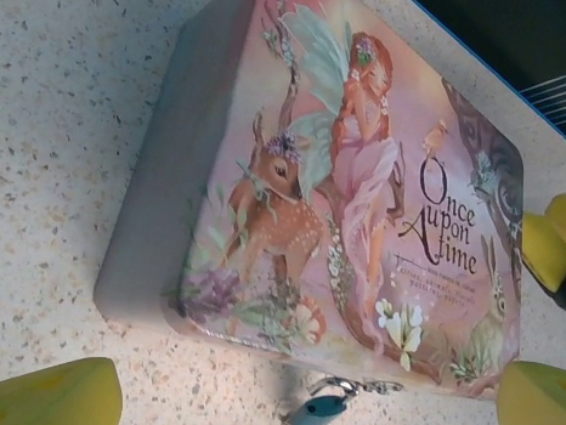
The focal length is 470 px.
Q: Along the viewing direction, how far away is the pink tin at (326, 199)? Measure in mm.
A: 203 millimeters
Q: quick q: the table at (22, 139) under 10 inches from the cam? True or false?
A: true
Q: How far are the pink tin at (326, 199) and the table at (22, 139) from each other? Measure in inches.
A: 5.3 inches
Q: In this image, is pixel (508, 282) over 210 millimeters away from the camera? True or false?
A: true
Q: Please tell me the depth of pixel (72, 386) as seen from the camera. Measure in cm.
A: 7.9 centimeters
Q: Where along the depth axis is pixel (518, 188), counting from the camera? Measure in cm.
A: 32.8 centimeters
